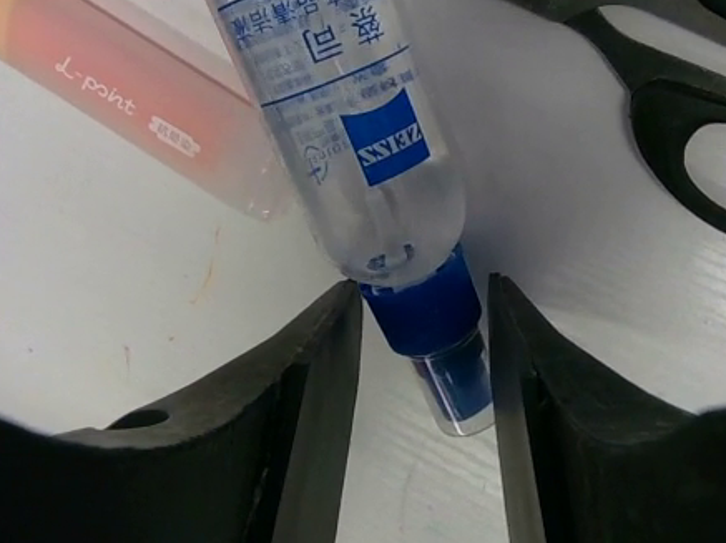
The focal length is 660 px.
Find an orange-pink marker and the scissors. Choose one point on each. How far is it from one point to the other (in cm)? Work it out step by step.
Orange-pink marker: pixel (50, 34), depth ≈ 14.6 cm
Scissors: pixel (718, 0), depth ≈ 11.4 cm
Difference across the image ≈ 13.6 cm
Depth difference = 14.6 - 11.4 = 3.2 cm
Distance = √(difference across the image² + depth difference²) = √(13.6² + 3.2²) = 14.0 cm
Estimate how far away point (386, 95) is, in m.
0.114
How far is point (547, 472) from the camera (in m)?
0.063
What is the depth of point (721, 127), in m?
0.125
